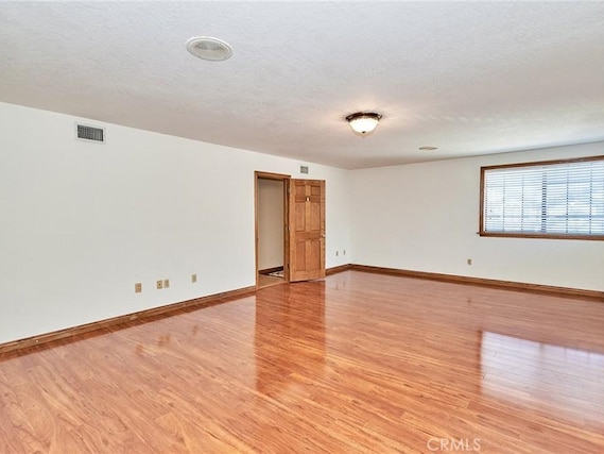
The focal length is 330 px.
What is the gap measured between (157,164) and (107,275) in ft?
5.03

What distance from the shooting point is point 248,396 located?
7.93ft

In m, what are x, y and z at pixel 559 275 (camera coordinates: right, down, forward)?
(4.17, 0.79, 5.33)

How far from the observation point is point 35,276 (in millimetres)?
3407

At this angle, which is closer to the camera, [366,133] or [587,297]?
[366,133]

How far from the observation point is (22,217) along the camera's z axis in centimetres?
332

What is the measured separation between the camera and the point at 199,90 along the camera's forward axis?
9.36 feet

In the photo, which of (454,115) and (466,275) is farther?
(466,275)

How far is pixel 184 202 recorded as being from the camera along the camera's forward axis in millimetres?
4713

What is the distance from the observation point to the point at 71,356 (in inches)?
121

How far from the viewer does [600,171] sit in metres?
4.98

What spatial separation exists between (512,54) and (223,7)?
6.15 ft

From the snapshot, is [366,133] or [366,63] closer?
[366,63]

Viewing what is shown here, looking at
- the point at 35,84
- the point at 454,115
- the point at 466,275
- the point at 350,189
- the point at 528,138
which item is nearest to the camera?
the point at 35,84

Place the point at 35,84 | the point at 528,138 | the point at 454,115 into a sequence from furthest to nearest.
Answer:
the point at 528,138 → the point at 454,115 → the point at 35,84

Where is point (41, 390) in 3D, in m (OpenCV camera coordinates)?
(-1.96, 1.23, 2.52)

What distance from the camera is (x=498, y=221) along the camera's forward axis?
5.96 metres

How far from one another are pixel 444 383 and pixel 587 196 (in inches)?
178

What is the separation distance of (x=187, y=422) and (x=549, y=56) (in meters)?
3.40

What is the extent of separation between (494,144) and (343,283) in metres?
3.38

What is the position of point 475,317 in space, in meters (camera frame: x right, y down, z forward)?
(2.18, 1.14, 4.15)

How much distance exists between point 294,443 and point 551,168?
19.1 ft

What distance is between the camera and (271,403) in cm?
232
